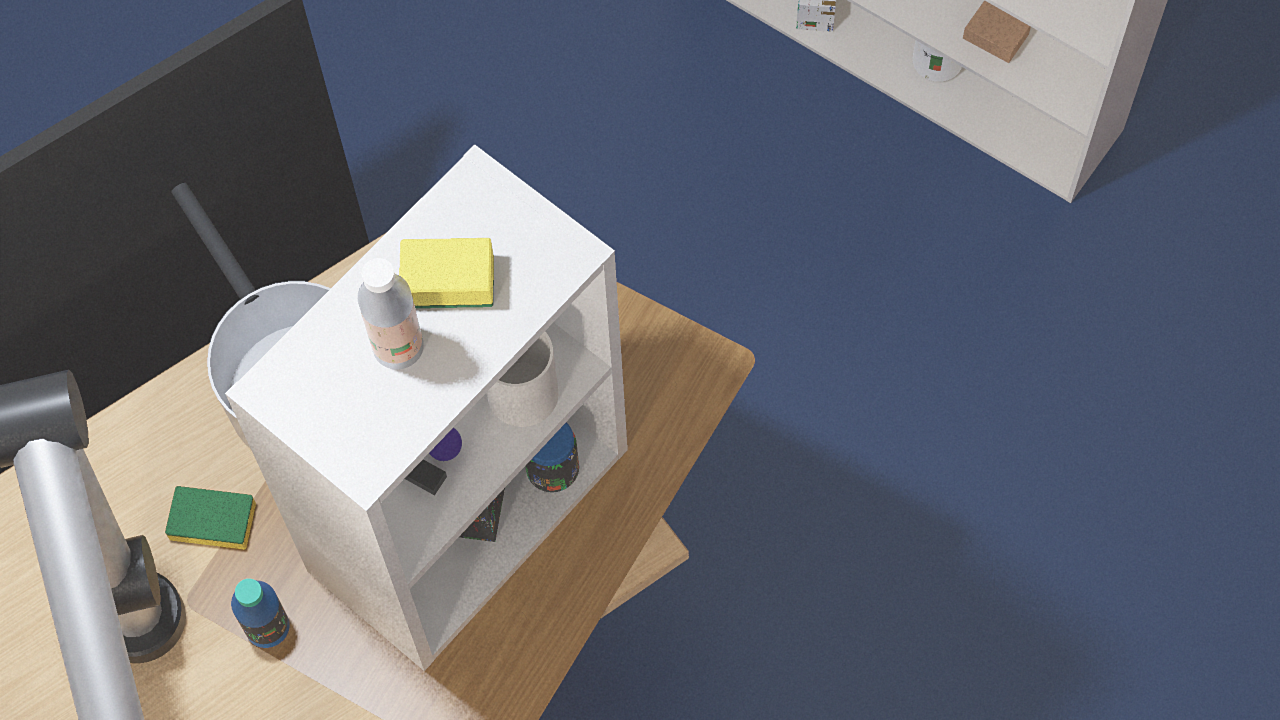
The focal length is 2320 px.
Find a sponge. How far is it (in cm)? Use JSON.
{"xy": [448, 271], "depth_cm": 230.5}
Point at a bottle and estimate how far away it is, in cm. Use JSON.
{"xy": [260, 613], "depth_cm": 266.2}
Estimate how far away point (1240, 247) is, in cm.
379.3
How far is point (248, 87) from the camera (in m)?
3.050
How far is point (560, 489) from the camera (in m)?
2.798
